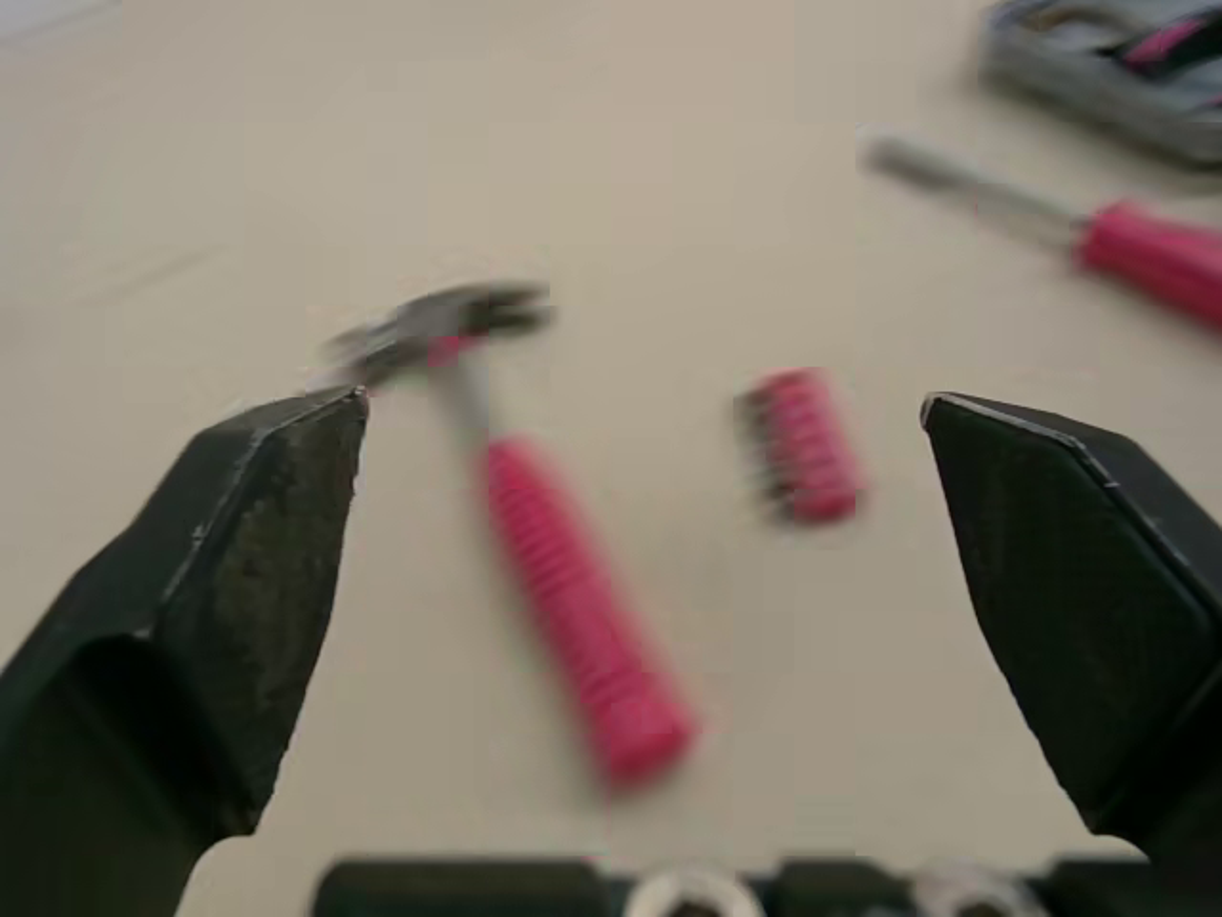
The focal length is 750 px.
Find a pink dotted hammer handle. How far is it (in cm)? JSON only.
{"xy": [638, 725], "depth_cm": 15.4}
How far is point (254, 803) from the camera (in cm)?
6.6
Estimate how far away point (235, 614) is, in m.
0.063
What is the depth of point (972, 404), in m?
0.089
